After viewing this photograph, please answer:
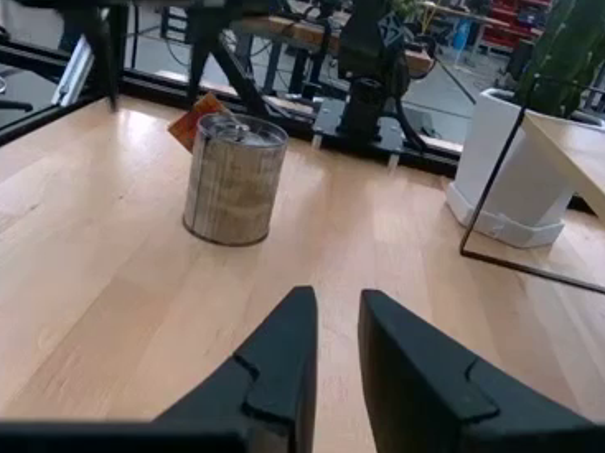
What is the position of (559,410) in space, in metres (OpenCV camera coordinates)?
(0.030, 0.021, 0.062)

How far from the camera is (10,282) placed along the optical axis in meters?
0.337

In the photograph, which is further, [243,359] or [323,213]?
[323,213]

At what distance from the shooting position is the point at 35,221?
0.405 metres

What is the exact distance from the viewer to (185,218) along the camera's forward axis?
450mm

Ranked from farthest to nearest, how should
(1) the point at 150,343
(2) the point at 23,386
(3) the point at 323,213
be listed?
(3) the point at 323,213, (1) the point at 150,343, (2) the point at 23,386

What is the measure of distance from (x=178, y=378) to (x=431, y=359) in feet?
0.818

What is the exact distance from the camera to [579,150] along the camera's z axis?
382mm

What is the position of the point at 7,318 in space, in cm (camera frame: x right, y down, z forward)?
(-17.2, 5.4, 30.8)

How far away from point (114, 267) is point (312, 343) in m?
0.324

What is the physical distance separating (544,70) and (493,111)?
0.065 meters

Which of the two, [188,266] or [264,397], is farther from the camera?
[188,266]

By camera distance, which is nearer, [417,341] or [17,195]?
[417,341]

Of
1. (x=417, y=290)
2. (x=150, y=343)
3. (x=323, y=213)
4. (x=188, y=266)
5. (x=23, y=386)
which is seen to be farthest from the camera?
(x=323, y=213)

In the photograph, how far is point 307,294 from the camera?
0.336 ft

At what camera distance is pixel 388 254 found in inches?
19.38

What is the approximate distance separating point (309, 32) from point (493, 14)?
251.5 centimetres

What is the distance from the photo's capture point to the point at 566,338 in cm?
43.5

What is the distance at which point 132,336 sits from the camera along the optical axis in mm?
320

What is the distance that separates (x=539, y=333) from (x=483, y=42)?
3.826m

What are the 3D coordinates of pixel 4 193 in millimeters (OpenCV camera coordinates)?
(-244, -27, 432)

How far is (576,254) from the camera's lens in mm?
591

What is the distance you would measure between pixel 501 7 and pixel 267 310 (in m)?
3.959
